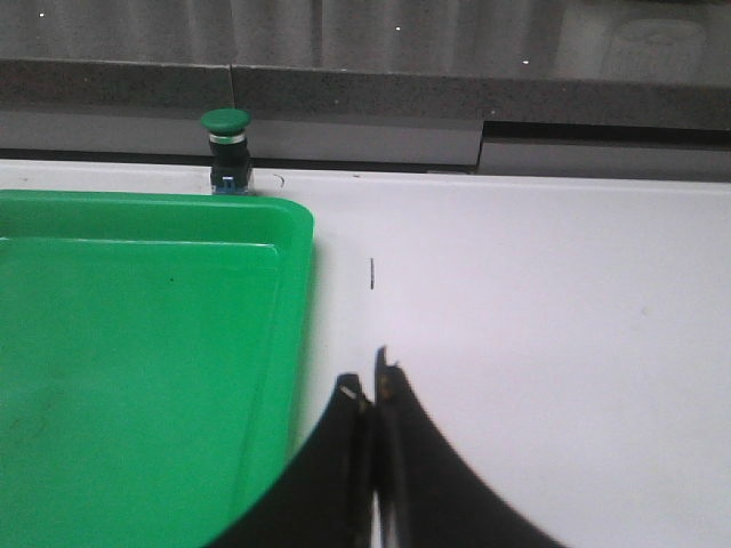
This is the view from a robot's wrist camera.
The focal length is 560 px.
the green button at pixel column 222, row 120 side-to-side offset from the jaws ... 0.112 m to the left.
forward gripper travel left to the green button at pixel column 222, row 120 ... 0.343 m.
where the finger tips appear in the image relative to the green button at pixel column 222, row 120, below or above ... Below.
